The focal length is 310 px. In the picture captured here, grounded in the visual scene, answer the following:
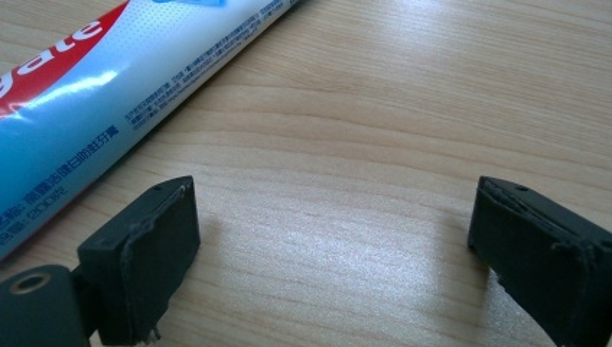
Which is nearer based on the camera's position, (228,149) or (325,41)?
(228,149)

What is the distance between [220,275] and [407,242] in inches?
2.42

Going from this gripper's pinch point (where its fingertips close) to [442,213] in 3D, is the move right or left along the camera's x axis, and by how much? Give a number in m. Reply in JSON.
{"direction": "right", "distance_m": 0.038}

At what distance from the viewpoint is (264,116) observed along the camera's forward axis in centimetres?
12.6

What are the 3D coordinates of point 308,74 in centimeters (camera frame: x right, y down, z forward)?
(0.1, -4.3, 13.6)

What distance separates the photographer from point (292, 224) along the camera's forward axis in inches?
4.18

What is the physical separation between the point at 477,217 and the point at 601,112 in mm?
91

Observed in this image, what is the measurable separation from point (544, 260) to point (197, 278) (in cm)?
9.1

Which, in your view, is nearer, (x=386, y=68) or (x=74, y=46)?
(x=74, y=46)

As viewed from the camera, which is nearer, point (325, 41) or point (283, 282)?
point (283, 282)

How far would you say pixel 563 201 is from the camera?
109 millimetres

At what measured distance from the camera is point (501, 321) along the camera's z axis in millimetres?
92

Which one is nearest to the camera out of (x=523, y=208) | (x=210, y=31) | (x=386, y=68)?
(x=523, y=208)

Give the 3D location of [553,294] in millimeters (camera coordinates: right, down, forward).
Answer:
(50, 25, 63)

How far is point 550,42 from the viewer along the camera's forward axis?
0.474ft

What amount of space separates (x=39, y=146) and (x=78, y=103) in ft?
0.05

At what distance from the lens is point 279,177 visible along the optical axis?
11.4 cm

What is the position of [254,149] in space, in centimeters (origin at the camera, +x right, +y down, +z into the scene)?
(-1.9, -0.9, 11.9)

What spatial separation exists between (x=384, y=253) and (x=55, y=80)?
4.44 inches

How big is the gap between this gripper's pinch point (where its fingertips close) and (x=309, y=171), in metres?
0.01

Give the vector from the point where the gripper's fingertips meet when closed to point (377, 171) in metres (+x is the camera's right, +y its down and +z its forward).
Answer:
(0.018, -0.007, 0.003)

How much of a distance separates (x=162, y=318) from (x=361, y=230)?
0.219ft

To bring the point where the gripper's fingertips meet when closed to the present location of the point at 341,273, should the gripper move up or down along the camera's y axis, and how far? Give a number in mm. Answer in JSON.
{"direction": "down", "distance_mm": 25}

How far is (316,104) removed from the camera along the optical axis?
0.422 feet

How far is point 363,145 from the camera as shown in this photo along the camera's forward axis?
0.12 metres

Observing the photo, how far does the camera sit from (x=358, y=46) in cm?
14.4

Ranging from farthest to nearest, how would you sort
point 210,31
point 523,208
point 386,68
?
point 386,68 > point 210,31 > point 523,208
